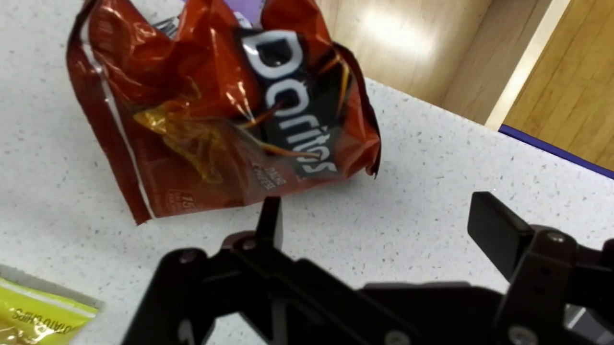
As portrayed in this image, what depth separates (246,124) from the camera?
0.460ft

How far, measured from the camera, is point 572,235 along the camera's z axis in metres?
0.237

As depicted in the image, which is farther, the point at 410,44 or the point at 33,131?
the point at 410,44

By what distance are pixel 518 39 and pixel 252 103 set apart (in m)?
0.230

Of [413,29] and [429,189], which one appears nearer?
[429,189]

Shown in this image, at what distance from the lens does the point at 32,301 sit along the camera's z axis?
216 millimetres

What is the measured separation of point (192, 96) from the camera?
145 millimetres

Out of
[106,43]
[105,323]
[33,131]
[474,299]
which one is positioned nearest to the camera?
[474,299]

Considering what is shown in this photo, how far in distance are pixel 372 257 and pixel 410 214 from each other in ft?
0.123

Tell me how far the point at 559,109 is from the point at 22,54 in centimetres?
117.7

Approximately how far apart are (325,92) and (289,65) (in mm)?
17

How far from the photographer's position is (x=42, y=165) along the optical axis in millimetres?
199

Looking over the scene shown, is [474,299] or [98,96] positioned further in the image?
[98,96]

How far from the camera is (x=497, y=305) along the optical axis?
0.086 metres

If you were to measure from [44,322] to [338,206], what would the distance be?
0.649 ft

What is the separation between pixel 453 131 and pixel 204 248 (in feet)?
0.555

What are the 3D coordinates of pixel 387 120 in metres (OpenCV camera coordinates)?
(0.046, -0.030, 0.205)

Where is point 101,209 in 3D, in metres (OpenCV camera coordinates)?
(-0.124, 0.022, 0.210)

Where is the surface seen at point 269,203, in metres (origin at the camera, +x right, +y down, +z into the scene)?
(-0.017, 0.013, 0.148)

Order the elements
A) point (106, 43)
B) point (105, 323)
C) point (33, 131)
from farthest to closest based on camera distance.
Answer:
point (105, 323) → point (33, 131) → point (106, 43)

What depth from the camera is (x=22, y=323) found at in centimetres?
21.4

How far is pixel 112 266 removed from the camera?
22.2 centimetres

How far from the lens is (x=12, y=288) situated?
0.695 feet
